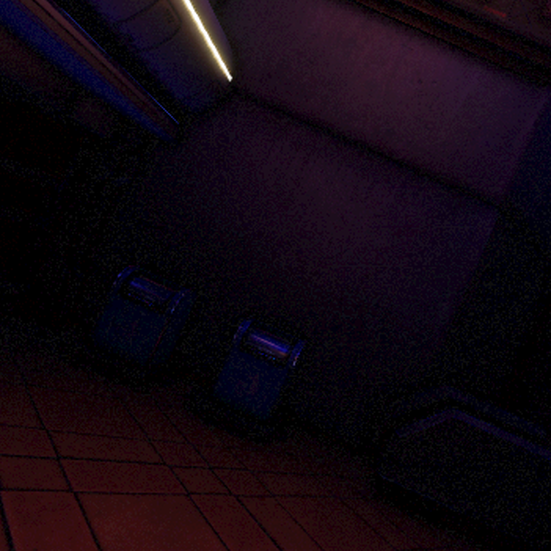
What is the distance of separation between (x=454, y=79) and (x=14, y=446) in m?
6.90

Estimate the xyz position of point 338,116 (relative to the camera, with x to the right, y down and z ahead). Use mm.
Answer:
(976, -2351, 7397)

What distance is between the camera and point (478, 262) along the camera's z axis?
6.99m

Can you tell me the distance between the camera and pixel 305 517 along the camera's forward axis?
449 centimetres

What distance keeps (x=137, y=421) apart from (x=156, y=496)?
1344 mm

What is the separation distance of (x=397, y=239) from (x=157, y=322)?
3459 mm

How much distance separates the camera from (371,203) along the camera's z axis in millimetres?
7259

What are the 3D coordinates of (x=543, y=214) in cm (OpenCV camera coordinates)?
(454, -104, 783)

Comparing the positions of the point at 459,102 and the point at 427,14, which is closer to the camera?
the point at 427,14

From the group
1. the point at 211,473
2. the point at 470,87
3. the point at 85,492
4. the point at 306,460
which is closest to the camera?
the point at 85,492

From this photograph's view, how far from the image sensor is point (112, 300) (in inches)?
261

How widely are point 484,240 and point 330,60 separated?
352 centimetres

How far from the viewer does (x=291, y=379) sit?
6633 mm

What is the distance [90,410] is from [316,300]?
3367 millimetres

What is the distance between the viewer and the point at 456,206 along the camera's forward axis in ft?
23.1

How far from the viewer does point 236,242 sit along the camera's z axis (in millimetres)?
7549

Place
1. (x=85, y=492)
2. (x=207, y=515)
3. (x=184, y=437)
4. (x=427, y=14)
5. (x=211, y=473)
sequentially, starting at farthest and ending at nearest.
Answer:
(x=427, y=14) → (x=184, y=437) → (x=211, y=473) → (x=207, y=515) → (x=85, y=492)

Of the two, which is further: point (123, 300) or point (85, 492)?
point (123, 300)

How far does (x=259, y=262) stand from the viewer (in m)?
7.48

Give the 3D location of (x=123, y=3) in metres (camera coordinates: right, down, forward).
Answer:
(-1.37, -2.54, 5.02)

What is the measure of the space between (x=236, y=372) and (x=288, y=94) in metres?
4.11

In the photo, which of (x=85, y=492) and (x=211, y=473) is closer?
(x=85, y=492)

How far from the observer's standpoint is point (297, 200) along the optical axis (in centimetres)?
744
